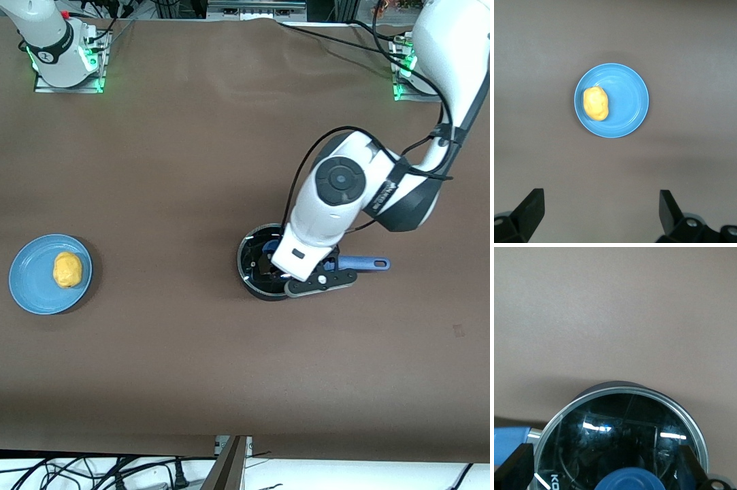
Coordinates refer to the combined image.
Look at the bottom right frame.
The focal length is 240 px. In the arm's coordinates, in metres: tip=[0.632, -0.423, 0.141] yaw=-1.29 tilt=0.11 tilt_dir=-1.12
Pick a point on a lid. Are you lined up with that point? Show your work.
Lid: pixel (619, 445)
Where the gripper would land: (603, 423)
Gap right in the image ~ 0.013 m
Gap up in the image ~ -0.019 m
Image right, in the arm's axes = (cos(yaw), sin(yaw)) = (cos(-1.29), sin(-1.29)) = (0.277, -0.961)
Image up, in the arm's axes = (-sin(yaw), cos(yaw)) = (0.961, 0.277)
Move = gap right * image right + gap up * image up = 0.013 * (0.277, -0.961) + (-0.019) * (0.961, 0.277) = (-0.015, -0.018) m
Target = tip + move = (0.632, -0.423) + (-0.015, -0.018) = (0.617, -0.441) m
Distance to move = sqrt((-0.015)**2 + (-0.018)**2) = 0.023 m
Lined up (within 0.02 m)? 0.023 >= 0.02, so no
